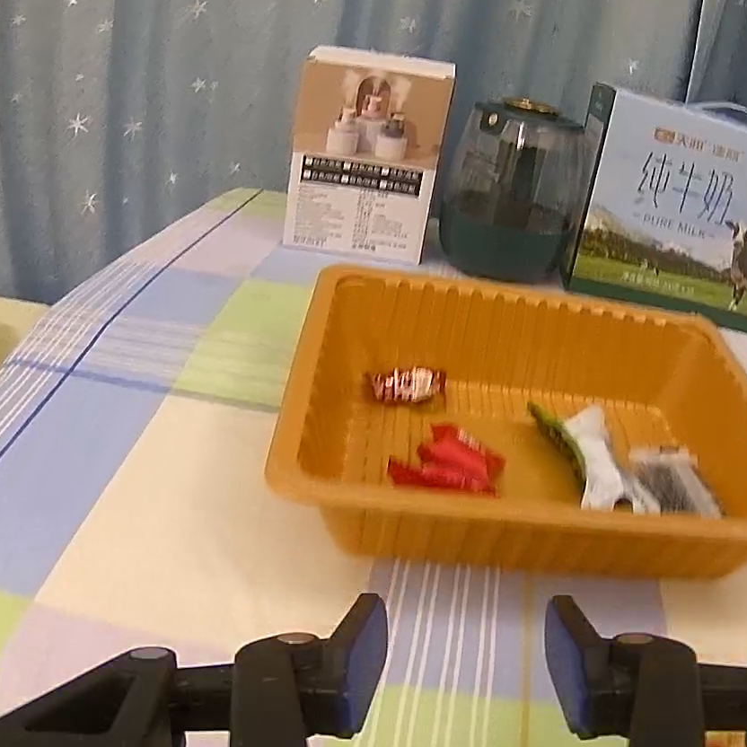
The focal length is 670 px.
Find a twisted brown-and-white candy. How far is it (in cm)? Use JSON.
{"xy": [406, 384], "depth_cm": 41.4}
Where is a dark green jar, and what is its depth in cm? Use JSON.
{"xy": [514, 188], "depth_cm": 57.0}
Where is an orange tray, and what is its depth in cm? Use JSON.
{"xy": [343, 506], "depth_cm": 26.1}
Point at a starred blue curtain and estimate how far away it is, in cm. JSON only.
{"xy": [38, 57], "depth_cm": 68.6}
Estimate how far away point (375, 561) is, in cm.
32.1
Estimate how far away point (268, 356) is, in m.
0.445
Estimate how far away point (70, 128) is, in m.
0.722
